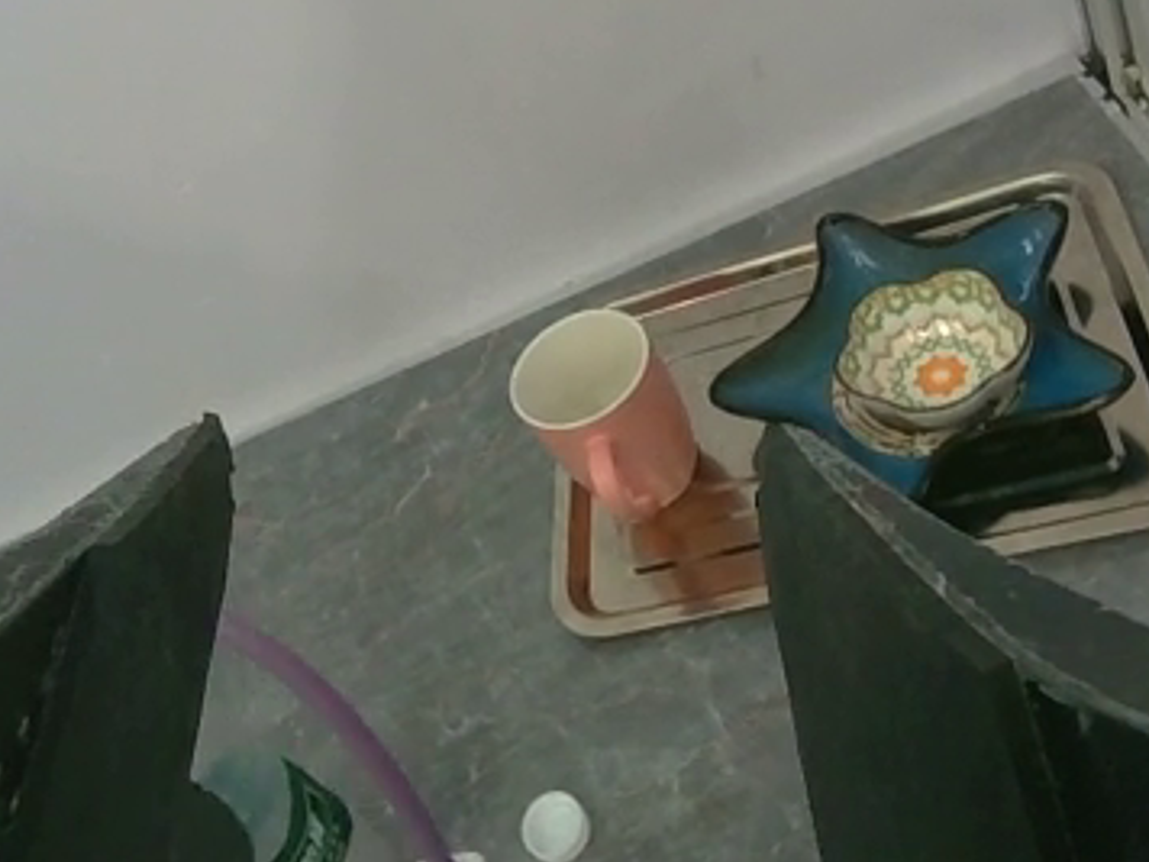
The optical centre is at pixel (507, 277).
Relative to the camera, where is the pink mug? Axes are x right, y down, z forward; units are cm.
Answer:
5.0, 6.3, 72.1
